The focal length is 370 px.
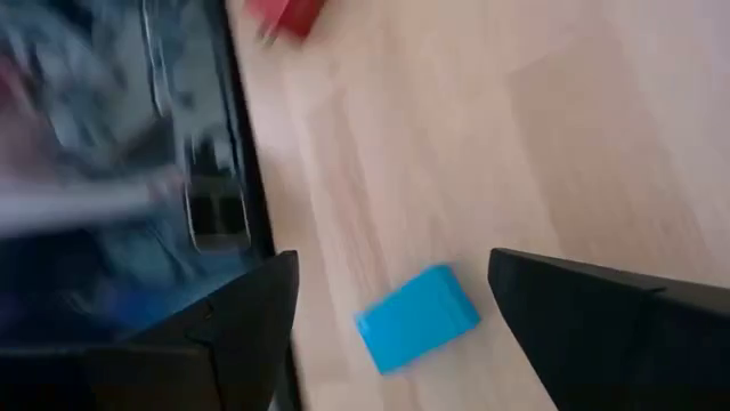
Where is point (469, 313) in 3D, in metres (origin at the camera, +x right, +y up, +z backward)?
(0.052, -0.053, -0.181)

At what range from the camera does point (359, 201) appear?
9.15 inches

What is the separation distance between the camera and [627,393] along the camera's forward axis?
6.0 centimetres

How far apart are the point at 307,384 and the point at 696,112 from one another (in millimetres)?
256

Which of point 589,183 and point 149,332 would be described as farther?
point 589,183

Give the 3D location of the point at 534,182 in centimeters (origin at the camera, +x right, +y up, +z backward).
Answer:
(8.0, 1.1, -17.3)

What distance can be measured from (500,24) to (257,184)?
0.202 metres

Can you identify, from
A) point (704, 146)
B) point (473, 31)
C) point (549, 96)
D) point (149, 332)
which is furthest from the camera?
point (473, 31)

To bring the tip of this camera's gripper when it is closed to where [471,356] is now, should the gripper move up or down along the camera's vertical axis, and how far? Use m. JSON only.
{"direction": "down", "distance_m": 0.058}

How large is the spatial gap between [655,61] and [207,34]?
1.091ft

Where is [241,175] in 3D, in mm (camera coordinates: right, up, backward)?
(-97, 24, -295)

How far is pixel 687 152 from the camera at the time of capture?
0.141m

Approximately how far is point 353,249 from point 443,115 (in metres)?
0.097

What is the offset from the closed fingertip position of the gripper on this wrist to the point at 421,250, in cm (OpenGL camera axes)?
(2.2, -0.6, -9.7)

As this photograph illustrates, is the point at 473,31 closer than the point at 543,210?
No

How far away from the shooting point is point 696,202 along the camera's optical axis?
139mm

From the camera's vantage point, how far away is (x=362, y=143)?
233mm

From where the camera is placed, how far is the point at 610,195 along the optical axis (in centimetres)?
15.5

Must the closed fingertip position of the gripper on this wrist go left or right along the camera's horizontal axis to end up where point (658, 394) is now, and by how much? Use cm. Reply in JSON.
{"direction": "right", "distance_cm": 3.3}

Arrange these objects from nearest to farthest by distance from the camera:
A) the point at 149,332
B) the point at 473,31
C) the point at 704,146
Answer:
the point at 149,332 → the point at 704,146 → the point at 473,31

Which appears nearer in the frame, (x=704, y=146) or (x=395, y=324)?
(x=704, y=146)

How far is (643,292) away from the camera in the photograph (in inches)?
2.67

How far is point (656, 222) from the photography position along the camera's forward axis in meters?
0.146

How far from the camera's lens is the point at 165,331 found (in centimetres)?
6.1

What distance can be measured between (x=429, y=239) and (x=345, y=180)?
0.226 ft

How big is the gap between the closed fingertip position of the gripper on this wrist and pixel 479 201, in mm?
95

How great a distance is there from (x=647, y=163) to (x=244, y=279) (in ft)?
0.521
